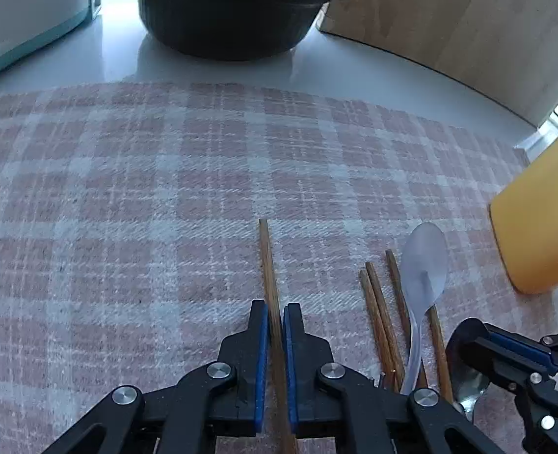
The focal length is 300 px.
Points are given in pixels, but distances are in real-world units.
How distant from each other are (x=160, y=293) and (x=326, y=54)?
25.5 centimetres

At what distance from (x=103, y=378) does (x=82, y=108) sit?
0.504 ft

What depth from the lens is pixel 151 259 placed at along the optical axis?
0.12 m

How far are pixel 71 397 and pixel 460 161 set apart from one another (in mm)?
315

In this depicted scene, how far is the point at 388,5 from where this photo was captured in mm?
254

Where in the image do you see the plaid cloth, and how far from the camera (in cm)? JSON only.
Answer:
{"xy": [75, 218], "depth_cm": 12.0}

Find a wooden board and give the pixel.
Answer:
(468, 7)

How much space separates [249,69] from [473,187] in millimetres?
210

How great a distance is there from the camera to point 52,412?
0.08 m

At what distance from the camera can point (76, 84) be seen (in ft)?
0.51

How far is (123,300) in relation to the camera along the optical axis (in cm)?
11.2

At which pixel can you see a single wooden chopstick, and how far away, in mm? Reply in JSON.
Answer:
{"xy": [266, 263], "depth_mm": 138}

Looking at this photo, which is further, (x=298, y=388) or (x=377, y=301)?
(x=377, y=301)

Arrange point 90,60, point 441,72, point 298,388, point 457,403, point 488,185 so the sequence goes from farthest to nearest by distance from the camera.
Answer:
point 441,72 → point 488,185 → point 90,60 → point 457,403 → point 298,388

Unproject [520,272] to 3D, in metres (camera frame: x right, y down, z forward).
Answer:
(0.188, 0.034, 0.178)

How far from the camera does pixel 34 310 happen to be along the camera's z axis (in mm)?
96

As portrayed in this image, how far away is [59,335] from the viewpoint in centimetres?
9.6

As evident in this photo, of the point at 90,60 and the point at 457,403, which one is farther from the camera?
the point at 90,60

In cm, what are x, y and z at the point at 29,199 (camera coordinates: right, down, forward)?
(-12.7, -1.5, 11.5)

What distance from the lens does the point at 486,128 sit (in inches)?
12.00
